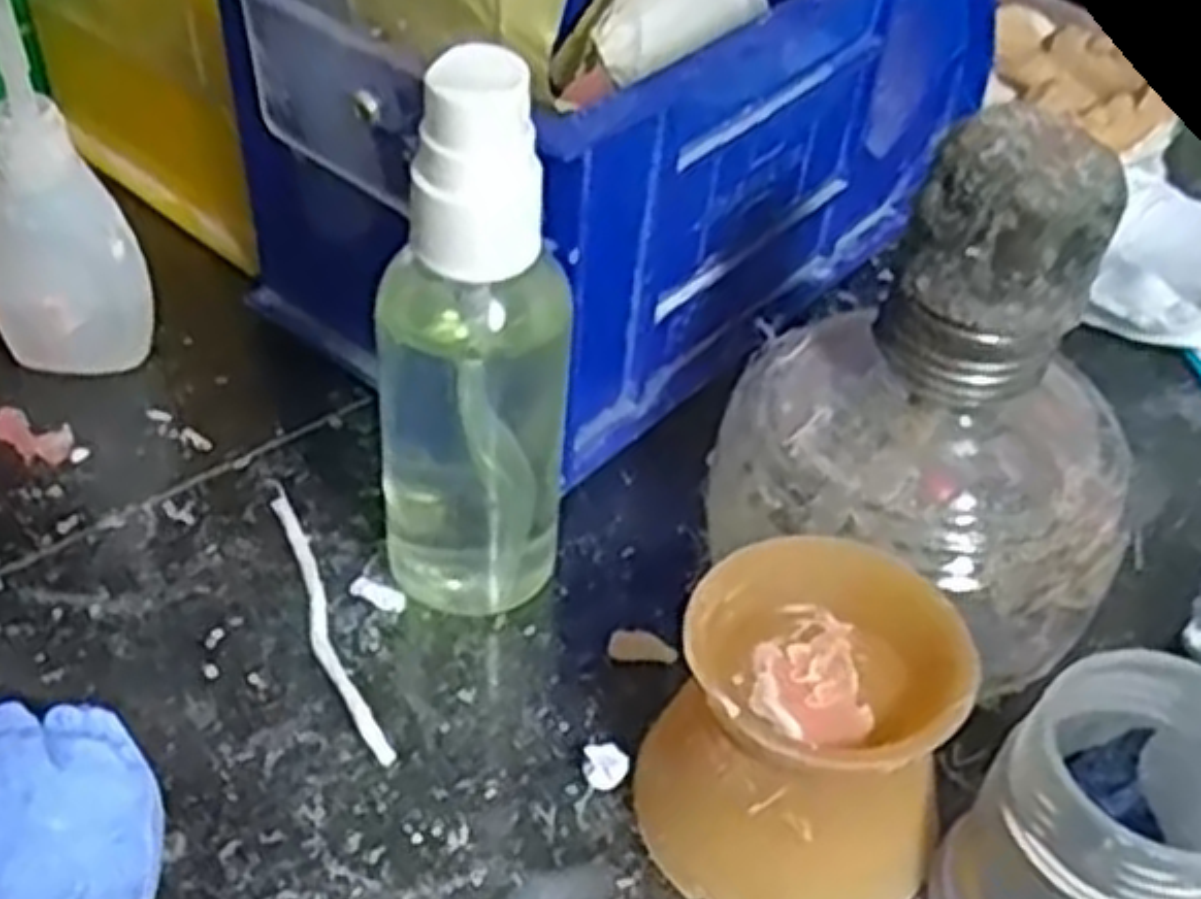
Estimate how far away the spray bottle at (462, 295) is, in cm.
24.6
